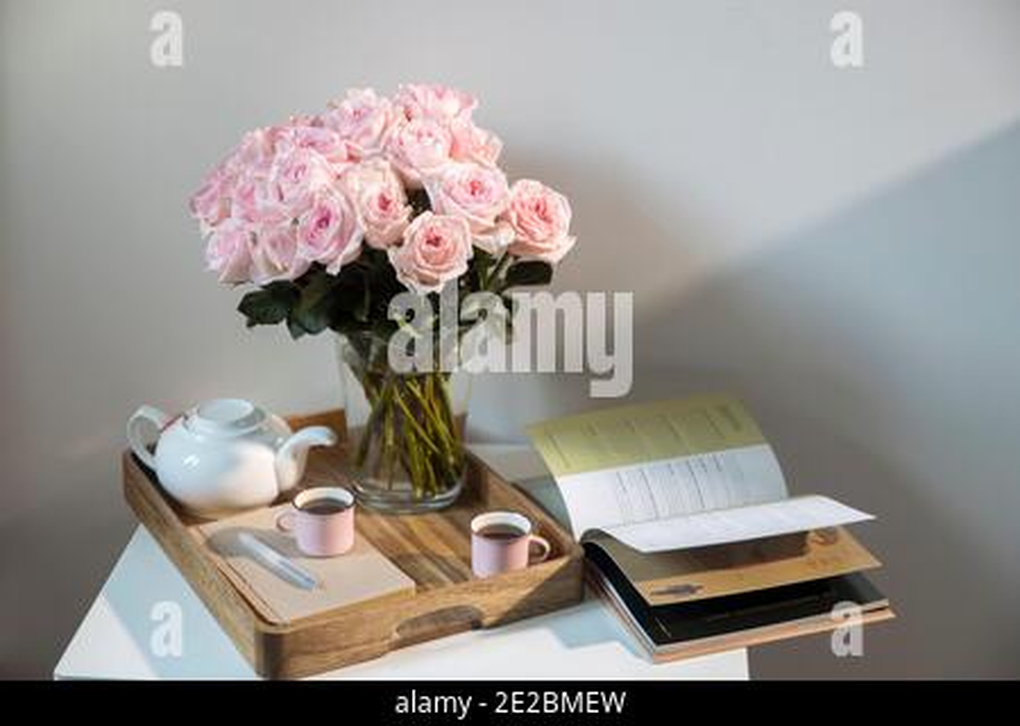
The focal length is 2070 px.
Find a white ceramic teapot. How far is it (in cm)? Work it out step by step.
Position in the image: (225, 454)
Opposite edges: (132, 450), (334, 443)
Span in pixels = √((334 - 132)² + (450 - 443)²) = 202 px
Actual span ≈ 20.7 cm
Distance = focal length · actual span / span in pixels = 2070 · 20.7 / 202 = 212.1 cm
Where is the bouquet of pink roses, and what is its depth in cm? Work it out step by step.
Position in the image: (377, 246)
Opposite edges: (332, 105), (454, 482)
Span in pixels = √((454 - 332)² + (482 - 105)²) = 396 px
Actual span ≈ 39.1 cm
Distance = focal length · actual span / span in pixels = 2070 · 39.1 / 396 = 204.4 cm
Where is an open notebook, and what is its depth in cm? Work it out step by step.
Position in the image: (701, 527)
Opposite edges: (533, 427), (878, 618)
Span in pixels = √((878 - 533)² + (618 - 427)²) = 394 px
Actual span ≈ 39.9 cm
Distance = focal length · actual span / span in pixels = 2070 · 39.9 / 394 = 209.6 cm
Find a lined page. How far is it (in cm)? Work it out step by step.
Position in the image: (672, 488)
Opposite edges: (565, 504), (780, 470)
Span in pixels = √((780 - 565)² + (504 - 470)²) = 218 px
Actual span ≈ 22.8 cm
Distance = focal length · actual span / span in pixels = 2070 · 22.8 / 218 = 216.5 cm
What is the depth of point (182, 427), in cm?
214.0
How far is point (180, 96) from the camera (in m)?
2.251
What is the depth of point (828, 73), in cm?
228.2
